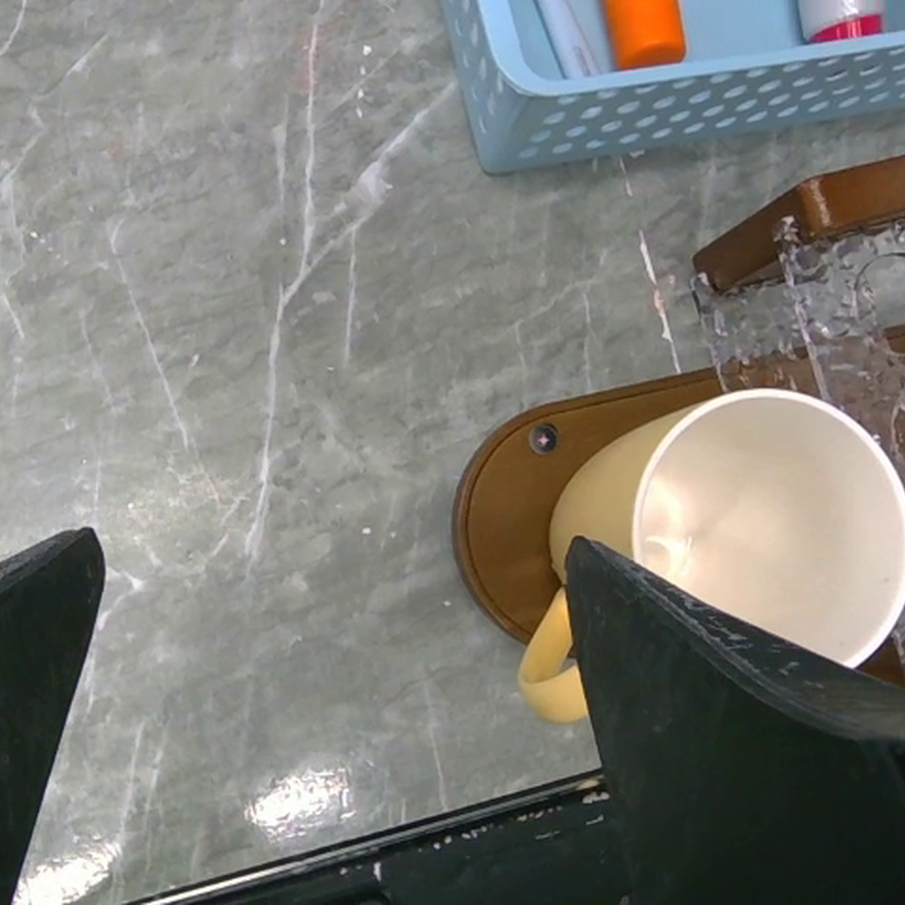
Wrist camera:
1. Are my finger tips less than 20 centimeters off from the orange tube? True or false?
false
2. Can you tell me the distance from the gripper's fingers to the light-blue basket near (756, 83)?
27.1 centimeters
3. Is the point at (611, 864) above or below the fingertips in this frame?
below
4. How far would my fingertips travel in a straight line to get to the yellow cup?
19.1 centimeters
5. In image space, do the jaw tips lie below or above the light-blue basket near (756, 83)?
below
